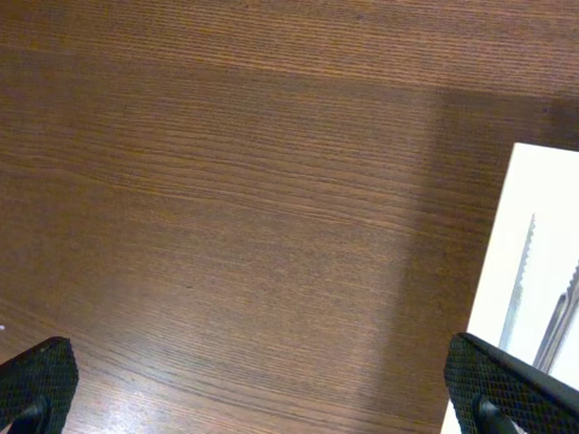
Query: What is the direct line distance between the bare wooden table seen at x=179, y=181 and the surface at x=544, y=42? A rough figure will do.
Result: 27 centimetres
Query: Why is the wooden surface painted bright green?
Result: It isn't green; it's brown.
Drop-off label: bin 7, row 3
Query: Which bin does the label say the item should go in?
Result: Bin 7
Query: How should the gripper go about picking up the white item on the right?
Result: Grip it gently by its edge and keep it level so nothing on it slides off.
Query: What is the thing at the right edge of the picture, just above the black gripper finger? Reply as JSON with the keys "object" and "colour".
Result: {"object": "flat rectangular item with slender metallic-looking shapes on it", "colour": "white"}
